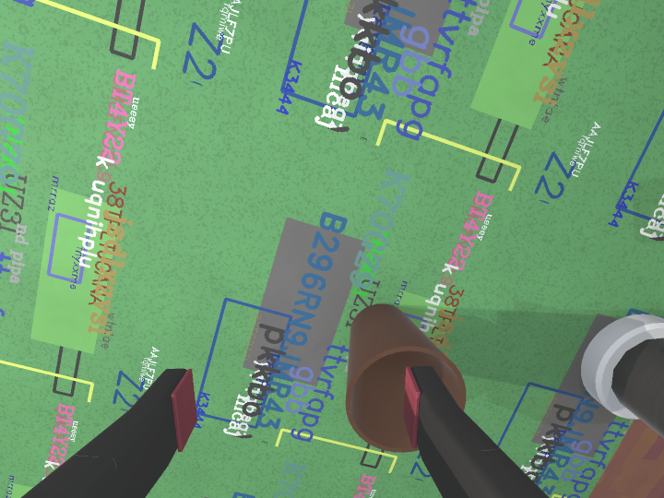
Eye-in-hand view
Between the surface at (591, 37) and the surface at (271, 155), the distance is 24.0 centimeters.
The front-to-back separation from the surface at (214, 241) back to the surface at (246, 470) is 5.1 centimeters.
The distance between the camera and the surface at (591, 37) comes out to 25.2 centimeters.
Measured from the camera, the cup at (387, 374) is 28.1 centimeters away.
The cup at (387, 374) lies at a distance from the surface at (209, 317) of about 14.9 centimeters.
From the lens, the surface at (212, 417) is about 31.1 centimeters away.
